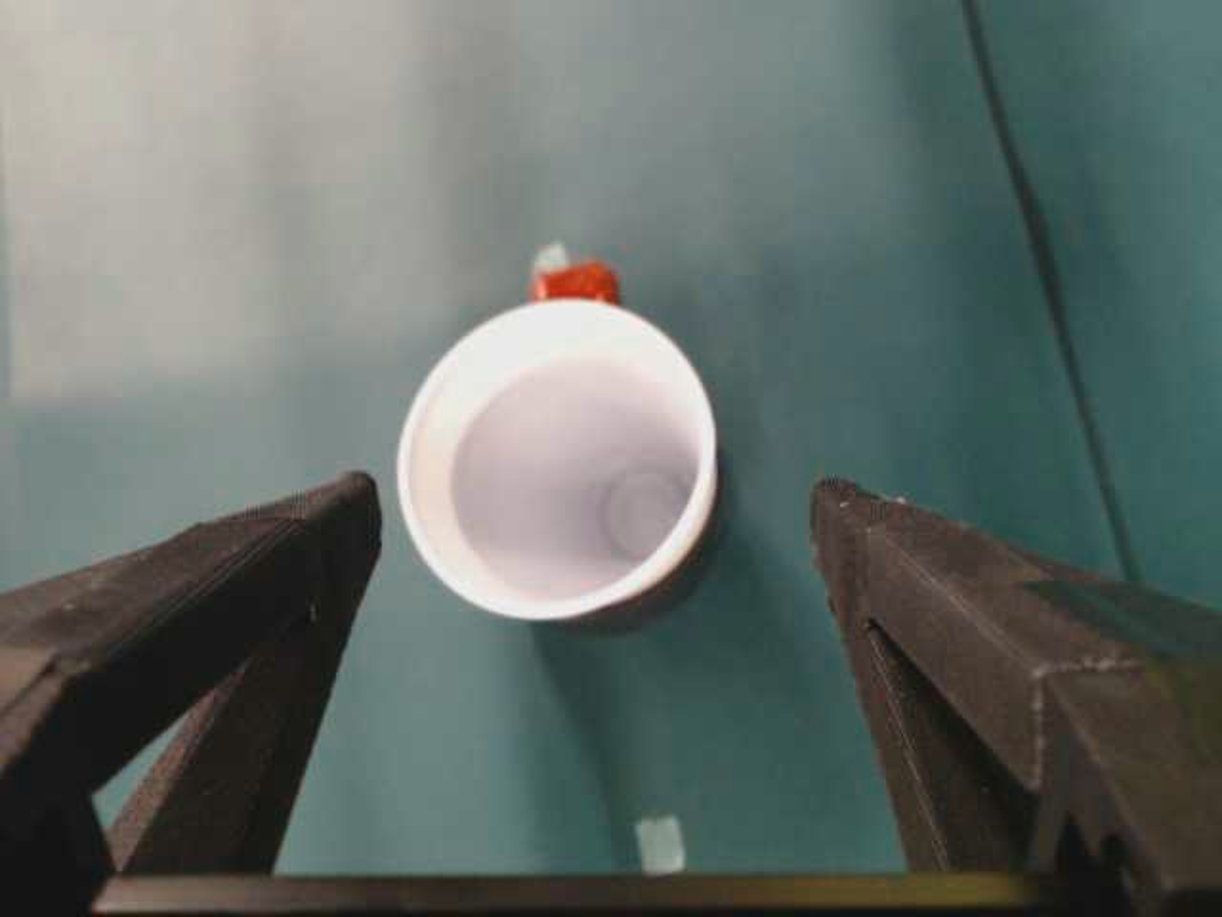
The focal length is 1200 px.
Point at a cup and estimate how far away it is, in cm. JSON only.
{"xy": [558, 461], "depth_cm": 34.8}
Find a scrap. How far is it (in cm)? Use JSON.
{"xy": [659, 841], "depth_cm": 35.0}
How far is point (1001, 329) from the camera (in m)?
0.377
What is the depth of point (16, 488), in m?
0.392
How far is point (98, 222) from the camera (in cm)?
41.2
